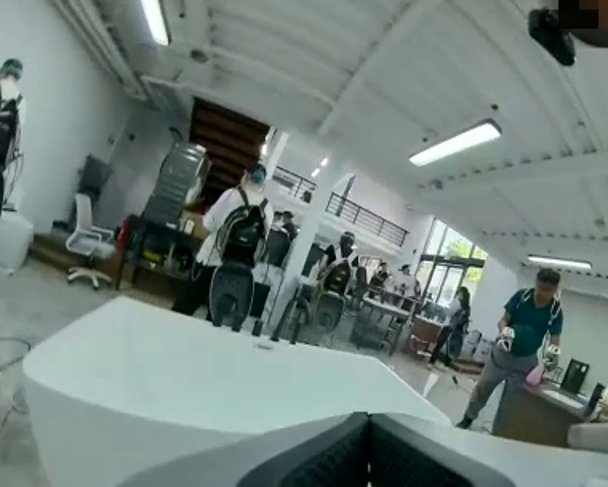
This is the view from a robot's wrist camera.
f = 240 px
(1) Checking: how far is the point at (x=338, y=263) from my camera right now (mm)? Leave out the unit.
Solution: 2711
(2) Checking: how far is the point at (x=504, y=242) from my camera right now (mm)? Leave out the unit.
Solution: 3768
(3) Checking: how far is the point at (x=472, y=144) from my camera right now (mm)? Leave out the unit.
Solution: 1958
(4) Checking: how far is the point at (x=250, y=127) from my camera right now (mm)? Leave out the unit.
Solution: 4055
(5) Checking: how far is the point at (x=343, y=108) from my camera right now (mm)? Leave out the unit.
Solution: 2752
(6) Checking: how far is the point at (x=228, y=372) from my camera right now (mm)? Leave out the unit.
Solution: 874
